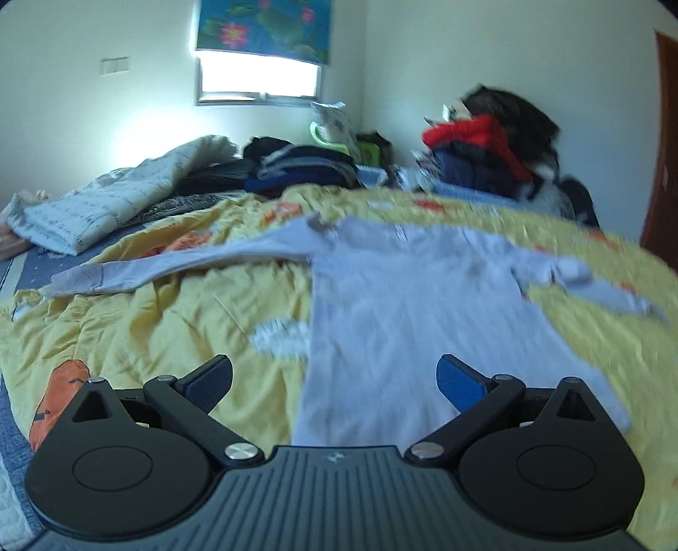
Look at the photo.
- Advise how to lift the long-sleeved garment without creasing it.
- grip both shoulders and lift gently
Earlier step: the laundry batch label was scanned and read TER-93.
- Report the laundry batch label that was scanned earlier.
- TER-93
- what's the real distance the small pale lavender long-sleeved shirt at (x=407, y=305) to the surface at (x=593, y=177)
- 226.8 centimeters
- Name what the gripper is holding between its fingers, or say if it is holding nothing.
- nothing
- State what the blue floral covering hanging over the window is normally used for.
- blocking light and giving privacy
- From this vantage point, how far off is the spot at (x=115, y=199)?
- 69.4 centimeters
